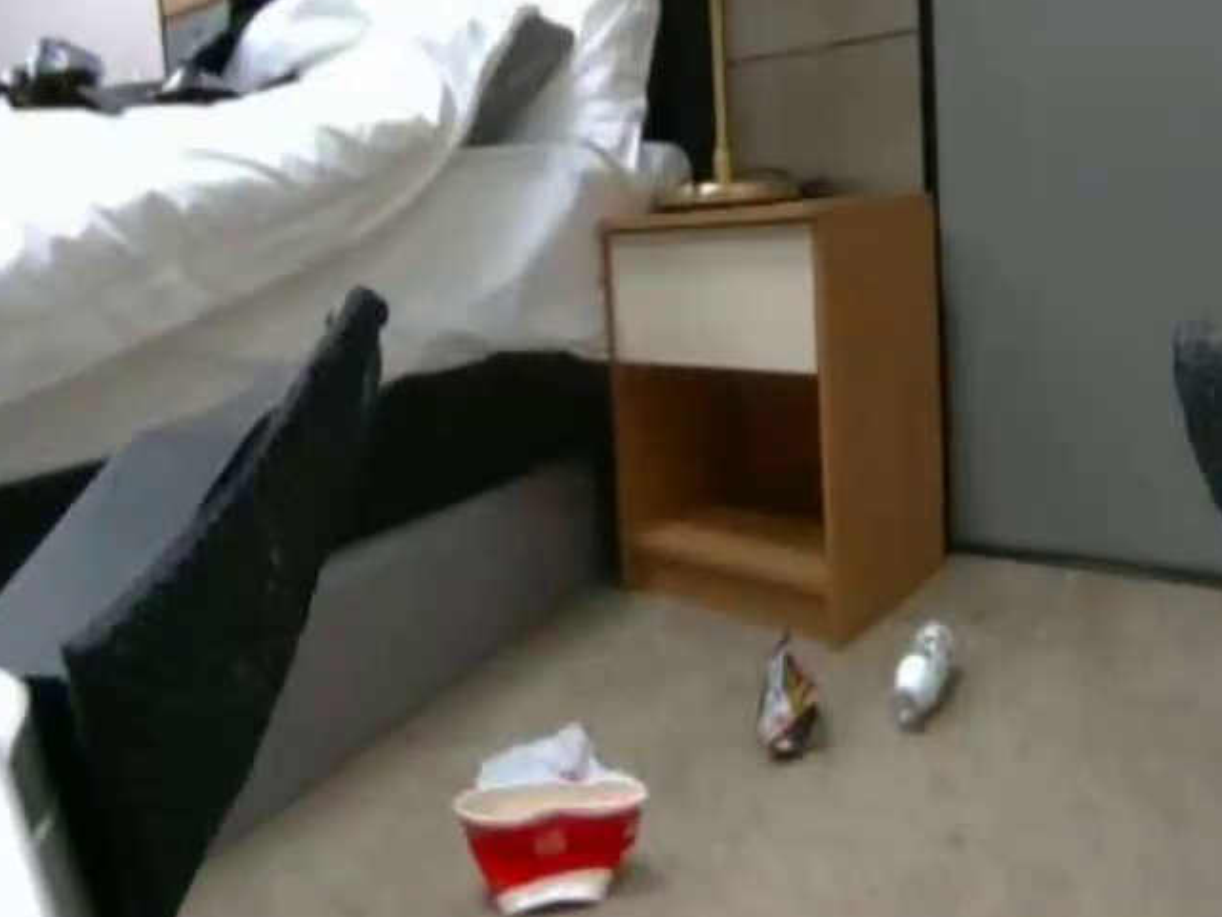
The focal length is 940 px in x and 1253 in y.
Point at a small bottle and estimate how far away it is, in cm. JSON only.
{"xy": [923, 673], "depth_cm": 100.6}
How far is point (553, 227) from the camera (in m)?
1.261
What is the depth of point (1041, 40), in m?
1.303
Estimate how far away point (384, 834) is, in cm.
88.4
